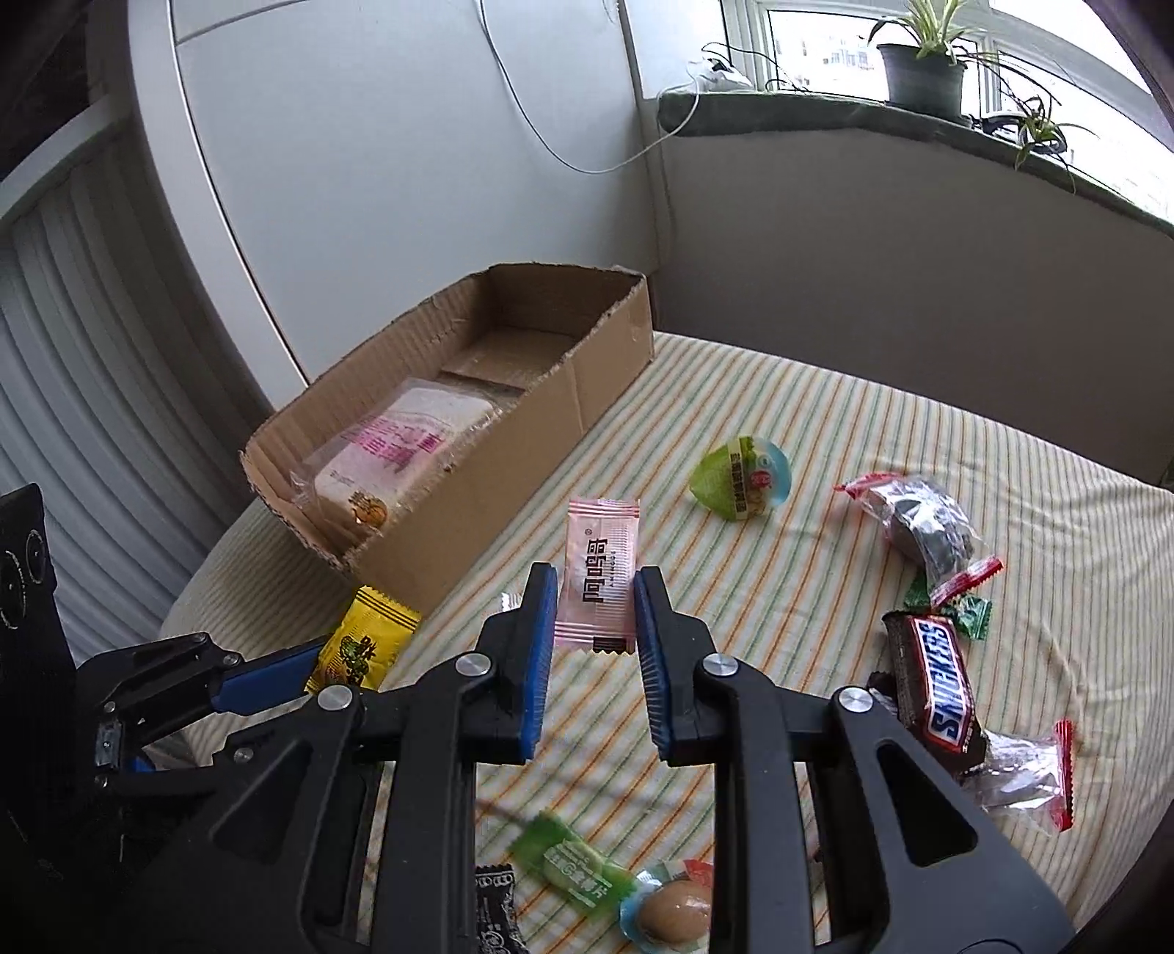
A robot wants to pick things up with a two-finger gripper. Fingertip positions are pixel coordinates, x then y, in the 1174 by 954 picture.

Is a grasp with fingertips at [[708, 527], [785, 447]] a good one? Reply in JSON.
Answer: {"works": false, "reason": "slips"}

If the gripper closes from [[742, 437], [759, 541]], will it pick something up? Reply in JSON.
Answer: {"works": true}

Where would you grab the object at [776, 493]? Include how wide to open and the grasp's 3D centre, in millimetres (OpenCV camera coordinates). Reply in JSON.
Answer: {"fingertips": [[723, 435], [771, 545]], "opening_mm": 77, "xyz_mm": [80, 11, 222]}

